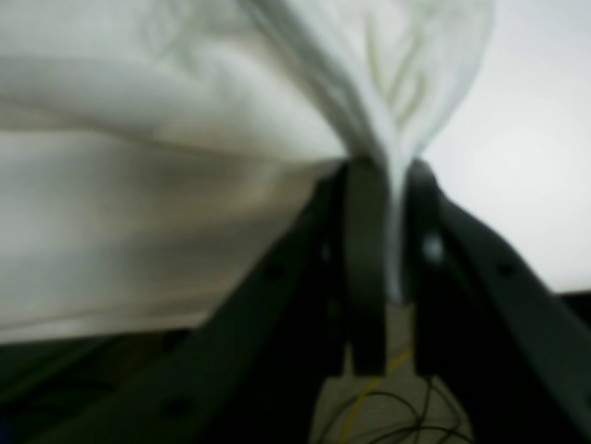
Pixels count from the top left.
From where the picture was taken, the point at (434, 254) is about 8.7 centimeters away.
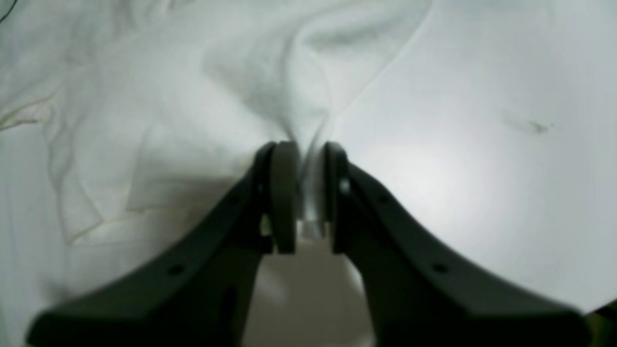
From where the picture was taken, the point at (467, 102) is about 16.2 centimeters away.
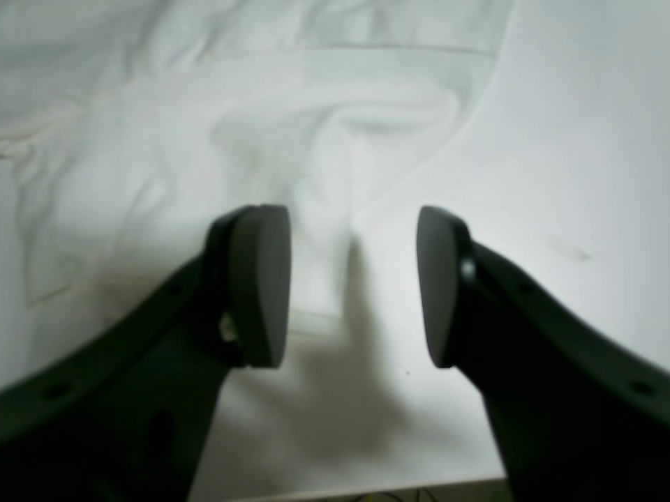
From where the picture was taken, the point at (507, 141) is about 18.6 centimeters away.
